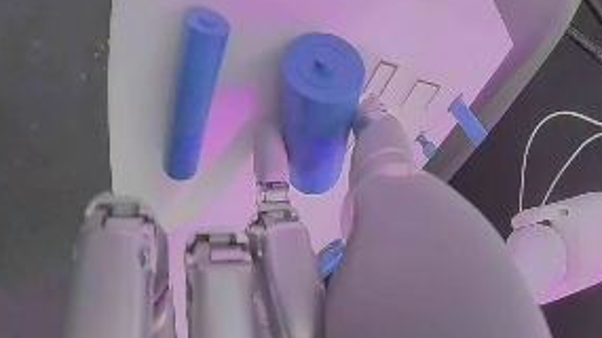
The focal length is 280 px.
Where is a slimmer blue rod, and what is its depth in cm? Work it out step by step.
Location: (195, 91)
Edges: (176, 178), (209, 12)
Size in the image = sqrt((209 - 176)**2 + (178 - 12)**2) = 169 px
True size ~ 4.8 cm
Depth = focal length * true size / size in the image = 280 * 4.8 / 169 = 8.0 cm
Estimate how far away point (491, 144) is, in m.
0.719
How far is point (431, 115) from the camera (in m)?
0.254
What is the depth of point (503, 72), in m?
0.364
